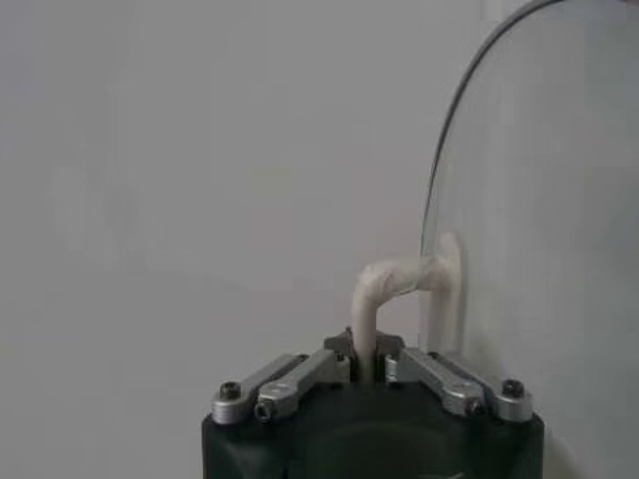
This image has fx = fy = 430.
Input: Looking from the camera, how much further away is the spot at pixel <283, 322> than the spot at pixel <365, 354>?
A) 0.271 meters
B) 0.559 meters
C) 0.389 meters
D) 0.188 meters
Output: A
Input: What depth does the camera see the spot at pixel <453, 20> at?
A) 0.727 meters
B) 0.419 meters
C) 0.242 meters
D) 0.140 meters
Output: B
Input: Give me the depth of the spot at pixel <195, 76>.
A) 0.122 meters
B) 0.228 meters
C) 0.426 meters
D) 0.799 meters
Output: C
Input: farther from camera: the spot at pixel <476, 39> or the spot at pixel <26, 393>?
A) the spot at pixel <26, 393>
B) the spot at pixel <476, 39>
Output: A
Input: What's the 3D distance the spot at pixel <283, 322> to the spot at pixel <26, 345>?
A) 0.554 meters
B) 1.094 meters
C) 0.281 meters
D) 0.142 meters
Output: C
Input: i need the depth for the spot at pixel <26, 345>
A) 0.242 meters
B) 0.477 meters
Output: B
